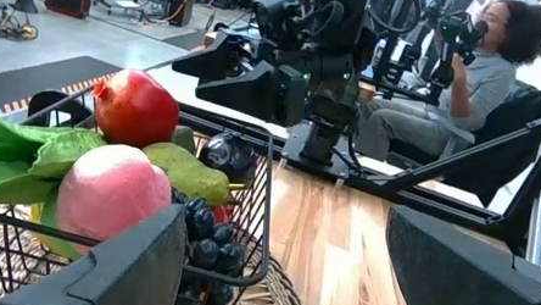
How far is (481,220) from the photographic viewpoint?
0.703 m

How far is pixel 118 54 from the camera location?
12.138 feet

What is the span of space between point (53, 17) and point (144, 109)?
4.682 metres

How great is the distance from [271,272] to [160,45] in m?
4.282

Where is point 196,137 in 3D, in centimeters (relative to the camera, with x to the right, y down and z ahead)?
(-13.5, -2.8, 71.6)

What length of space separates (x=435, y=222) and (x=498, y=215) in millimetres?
712

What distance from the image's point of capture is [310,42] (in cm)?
45.1

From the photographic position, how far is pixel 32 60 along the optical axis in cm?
298.5

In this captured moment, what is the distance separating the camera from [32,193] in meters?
0.249

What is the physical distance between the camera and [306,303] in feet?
1.388

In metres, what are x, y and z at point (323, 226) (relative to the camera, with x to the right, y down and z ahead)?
(0.076, 0.106, 0.572)

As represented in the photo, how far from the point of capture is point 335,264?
0.500 meters

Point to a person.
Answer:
(487, 68)

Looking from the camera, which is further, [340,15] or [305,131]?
[305,131]

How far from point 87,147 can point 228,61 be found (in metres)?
0.219

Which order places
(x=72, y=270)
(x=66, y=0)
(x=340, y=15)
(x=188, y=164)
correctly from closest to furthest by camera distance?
(x=72, y=270), (x=188, y=164), (x=340, y=15), (x=66, y=0)

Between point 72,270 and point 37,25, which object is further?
point 37,25

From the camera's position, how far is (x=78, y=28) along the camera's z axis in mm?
4127

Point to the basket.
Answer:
(14, 253)
